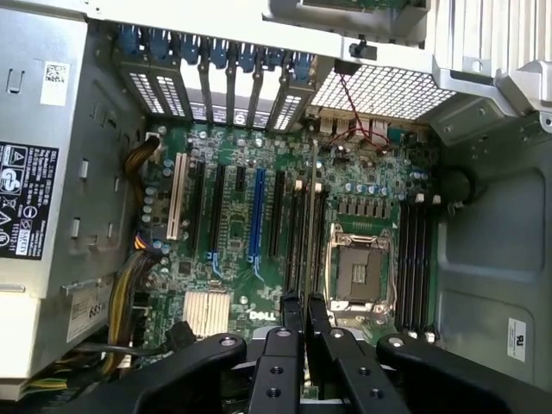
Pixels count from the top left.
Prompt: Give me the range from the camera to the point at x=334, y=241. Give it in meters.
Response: 0.363 meters or so.

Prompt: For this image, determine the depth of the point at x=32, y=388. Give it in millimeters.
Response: About 247 millimeters.

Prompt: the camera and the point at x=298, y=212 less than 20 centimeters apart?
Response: no

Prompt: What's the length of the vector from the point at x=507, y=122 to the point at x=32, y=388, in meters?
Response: Roughly 0.415 meters.

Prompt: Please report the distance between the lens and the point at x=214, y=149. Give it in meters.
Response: Approximately 0.355 meters.

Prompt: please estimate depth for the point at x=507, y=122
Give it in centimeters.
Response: Roughly 26.5 centimeters.

